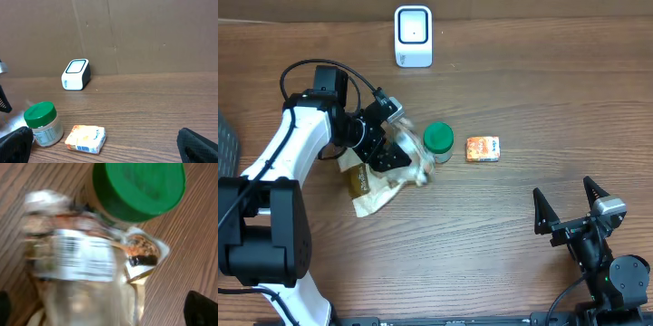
Q1. Give the lateral move that would center the gripper on the green-lidded jar at (138,184).
(A) right: 3.3 cm
(B) left: 3.3 cm
A1. (A) right: 3.3 cm

